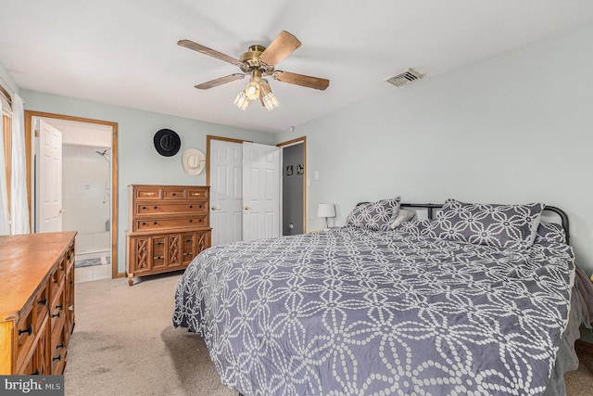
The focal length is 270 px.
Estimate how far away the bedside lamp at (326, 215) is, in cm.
384.0
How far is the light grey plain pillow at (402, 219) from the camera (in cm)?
283.4
